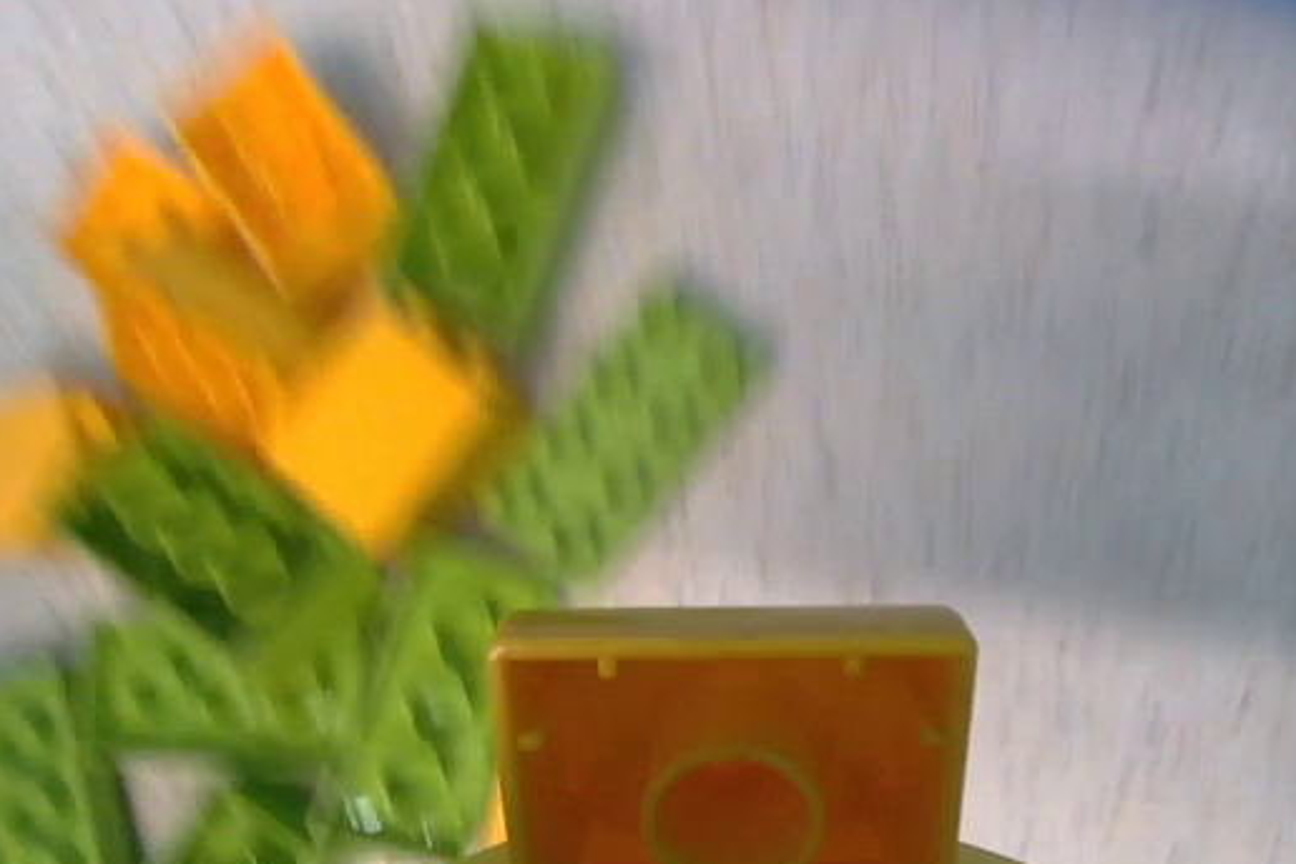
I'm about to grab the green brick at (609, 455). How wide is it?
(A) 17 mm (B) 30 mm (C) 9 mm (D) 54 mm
B

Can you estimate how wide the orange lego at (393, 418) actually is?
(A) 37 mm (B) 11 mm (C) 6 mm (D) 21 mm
A

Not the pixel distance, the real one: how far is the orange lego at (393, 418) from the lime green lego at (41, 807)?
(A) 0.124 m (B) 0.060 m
A

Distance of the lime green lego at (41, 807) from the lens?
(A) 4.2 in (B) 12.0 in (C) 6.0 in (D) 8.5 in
D

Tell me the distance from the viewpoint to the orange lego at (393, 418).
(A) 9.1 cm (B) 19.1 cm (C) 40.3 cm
B

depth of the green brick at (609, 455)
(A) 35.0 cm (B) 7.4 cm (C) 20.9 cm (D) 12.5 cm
C

